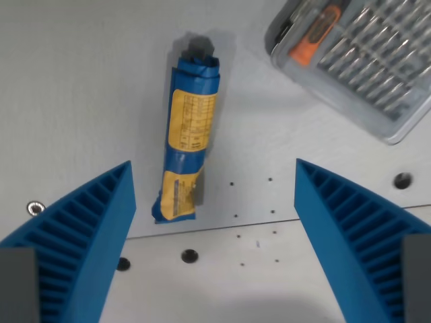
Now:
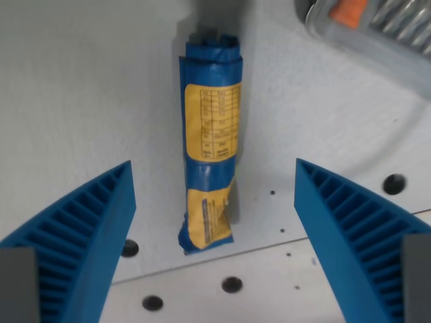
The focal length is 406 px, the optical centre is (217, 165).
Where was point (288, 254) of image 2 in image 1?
[238, 236]
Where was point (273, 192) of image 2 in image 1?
[232, 184]
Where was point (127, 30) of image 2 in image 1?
[134, 41]
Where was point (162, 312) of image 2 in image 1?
[129, 272]
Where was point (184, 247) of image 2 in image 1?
[155, 218]
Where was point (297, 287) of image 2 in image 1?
[242, 264]
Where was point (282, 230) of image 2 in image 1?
[235, 215]
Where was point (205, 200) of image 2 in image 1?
[177, 180]
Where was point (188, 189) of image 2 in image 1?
[165, 171]
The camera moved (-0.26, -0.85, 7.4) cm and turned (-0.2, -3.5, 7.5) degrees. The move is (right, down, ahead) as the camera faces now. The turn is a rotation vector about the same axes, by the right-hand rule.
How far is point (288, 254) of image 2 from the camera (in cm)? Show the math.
In image 1: (238, 236)
Lens distortion: small
Corrected for the turn = (238, 236) rotated by (0.2, 3.5, -7.5) degrees = (272, 230)
Shift in y = 230 - 254 = -24 px
Pixels from centre = 230 - 165 = 65 px
Depth = (focal length * move down - pixels from centre * move ahead) / shift = (406 * (-0.85) - 65 * 7.4) / (-24) = (-345.1 - 481) / (-24) = -826.1 / (-24) = 34.4 cm
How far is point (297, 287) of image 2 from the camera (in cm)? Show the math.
In image 1: (242, 264)
Lens distortion: small
Corrected for the turn = (242, 264) rotated by (0.2, 3.5, -7.5) degrees = (280, 257)
Shift in y = 257 - 287 = -30 px
Pixels from centre = 257 - 165 = 92 px
Depth = (focal length * move down - pixels from centre * move ahead) / shift = (406 * (-0.85) - 92 * 7.4) / (-30) = (-345.1 - 680.8) / (-30) = -1025.9 / (-30) = 34.2 cm
